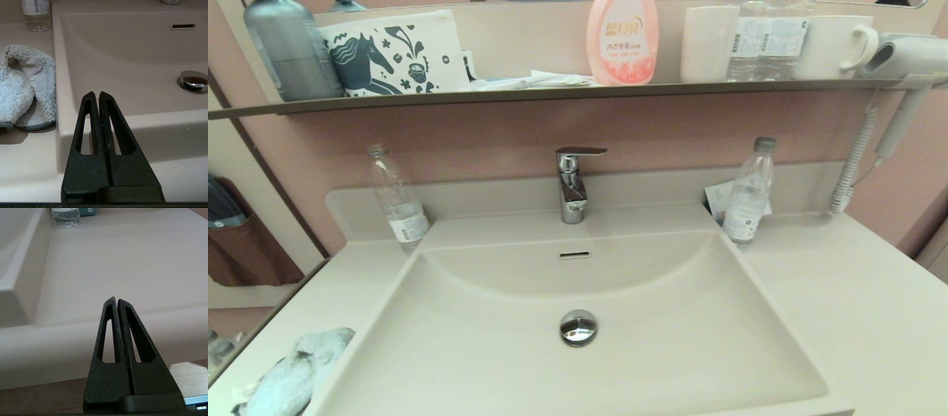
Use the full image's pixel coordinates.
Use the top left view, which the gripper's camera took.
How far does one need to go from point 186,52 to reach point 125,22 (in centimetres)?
17.4

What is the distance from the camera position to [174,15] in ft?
1.500

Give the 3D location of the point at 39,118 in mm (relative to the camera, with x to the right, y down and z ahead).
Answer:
(-75, 17, 209)

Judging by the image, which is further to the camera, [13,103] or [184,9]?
[184,9]

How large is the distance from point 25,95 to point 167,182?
0.541 ft

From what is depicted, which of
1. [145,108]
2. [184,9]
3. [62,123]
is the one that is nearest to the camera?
[62,123]

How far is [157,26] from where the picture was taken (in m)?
0.455

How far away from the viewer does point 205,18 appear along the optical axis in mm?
476

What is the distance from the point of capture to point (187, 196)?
0.177 metres

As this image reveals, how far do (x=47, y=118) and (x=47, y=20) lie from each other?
0.318m

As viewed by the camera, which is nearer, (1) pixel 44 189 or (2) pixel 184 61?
(1) pixel 44 189

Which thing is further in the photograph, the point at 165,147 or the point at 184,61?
the point at 184,61

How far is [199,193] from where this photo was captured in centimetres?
18.0

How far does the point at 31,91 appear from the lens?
0.644ft

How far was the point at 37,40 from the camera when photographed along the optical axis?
1.336ft

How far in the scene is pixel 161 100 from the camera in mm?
366

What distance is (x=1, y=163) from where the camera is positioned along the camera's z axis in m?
0.182

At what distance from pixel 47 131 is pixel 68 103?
2.83 inches

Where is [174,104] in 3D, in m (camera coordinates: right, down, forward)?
(0.126, 0.001, 0.362)

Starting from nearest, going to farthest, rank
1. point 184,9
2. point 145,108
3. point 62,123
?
point 62,123, point 145,108, point 184,9

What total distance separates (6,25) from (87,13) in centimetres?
22.0

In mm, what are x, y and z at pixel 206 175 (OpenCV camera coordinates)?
(98, 69, 194)

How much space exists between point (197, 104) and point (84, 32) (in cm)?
27.2
